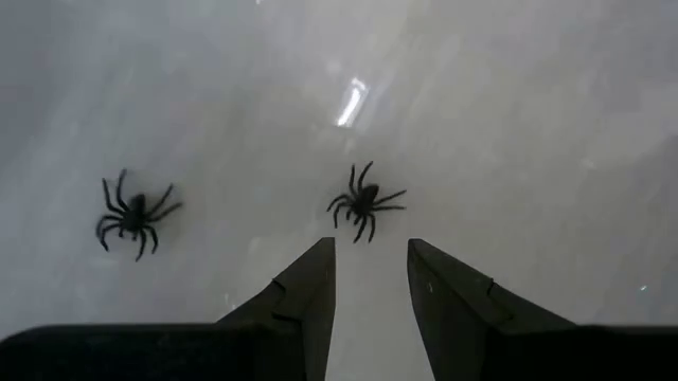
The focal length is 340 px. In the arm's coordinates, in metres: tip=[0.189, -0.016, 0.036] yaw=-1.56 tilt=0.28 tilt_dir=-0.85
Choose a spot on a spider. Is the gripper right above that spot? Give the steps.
Spider: at (361, 204)
Spot straight below the gripper: (344, 221)
Error right in the image ≈ 0.008 m
Error up in the image ≈ 0.007 m
Image right, in the arm's axes = (cos(yaw), sin(yaw)) = (cos(-1.56), sin(-1.56)) = (0.011, -1.000)
Image up, in the arm's axes = (-sin(yaw), cos(yaw)) = (1.000, 0.011)
Move = error right × image right + error up × image up = 0.008 × (0.011, -1.000) + 0.007 × (1.000, 0.011) = (0.007, -0.008) m
Goal = tip + move = (0.189, -0.016) + (0.007, -0.008) = (0.196, -0.024) m
Length of the move = √(0.007² + (-0.008)²) = 0.011 m
Lined up (within 0.02 m)? 0.011 < 0.02, so yes
